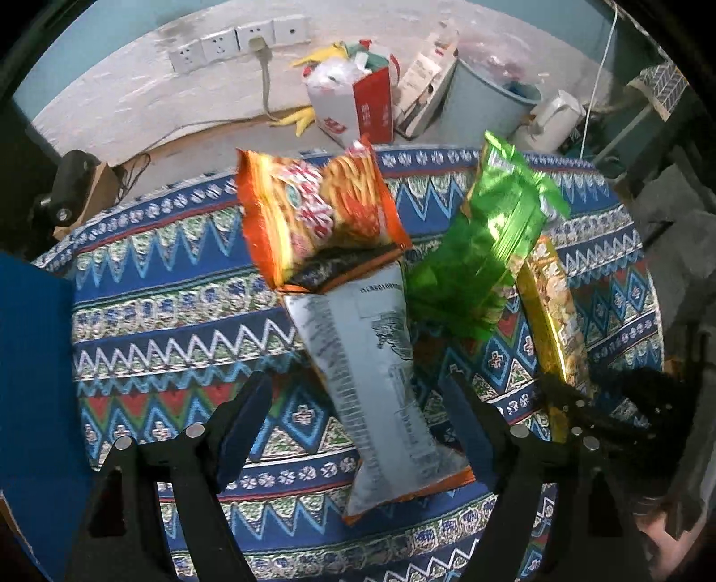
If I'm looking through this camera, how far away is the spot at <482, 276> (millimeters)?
141 mm
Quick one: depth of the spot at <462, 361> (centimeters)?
18.4 cm
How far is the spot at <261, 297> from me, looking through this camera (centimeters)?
17.4 cm
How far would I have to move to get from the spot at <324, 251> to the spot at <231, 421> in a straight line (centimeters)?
9.6 cm
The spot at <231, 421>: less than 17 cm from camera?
yep
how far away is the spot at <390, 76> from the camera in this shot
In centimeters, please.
43.2 cm
